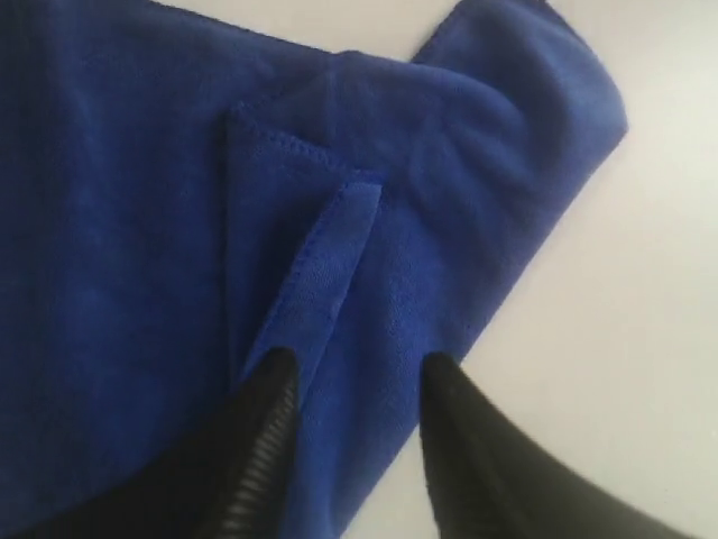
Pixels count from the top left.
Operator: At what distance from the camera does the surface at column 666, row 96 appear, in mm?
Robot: 267mm.
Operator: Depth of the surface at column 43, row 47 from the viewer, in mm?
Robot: 237mm.
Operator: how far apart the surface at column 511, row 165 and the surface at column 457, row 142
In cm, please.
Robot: 2.6cm.
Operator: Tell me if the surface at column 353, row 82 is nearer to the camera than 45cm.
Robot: Yep.
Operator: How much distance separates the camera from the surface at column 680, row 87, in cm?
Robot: 26.8cm.
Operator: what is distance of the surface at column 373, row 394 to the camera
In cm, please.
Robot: 23.3cm.
